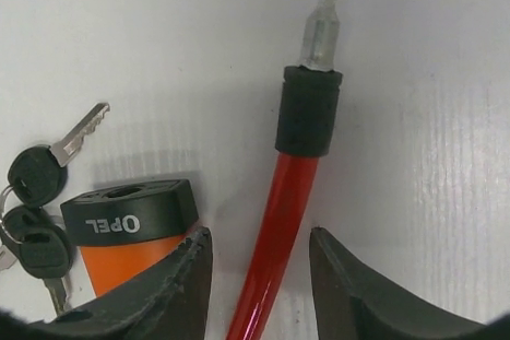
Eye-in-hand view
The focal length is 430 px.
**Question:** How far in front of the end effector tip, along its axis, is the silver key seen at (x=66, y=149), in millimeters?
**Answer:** 35 millimeters.

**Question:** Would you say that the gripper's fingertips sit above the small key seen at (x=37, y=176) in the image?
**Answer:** No.

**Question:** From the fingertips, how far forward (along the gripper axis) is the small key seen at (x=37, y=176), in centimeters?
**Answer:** 2.7 centimeters.

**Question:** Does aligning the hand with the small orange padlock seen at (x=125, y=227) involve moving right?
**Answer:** No.

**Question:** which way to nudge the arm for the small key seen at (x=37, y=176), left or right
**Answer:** Left.

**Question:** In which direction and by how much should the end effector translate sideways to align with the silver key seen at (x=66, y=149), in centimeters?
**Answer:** Left 7.7 centimeters.

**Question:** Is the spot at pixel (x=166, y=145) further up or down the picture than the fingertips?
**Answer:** Up.

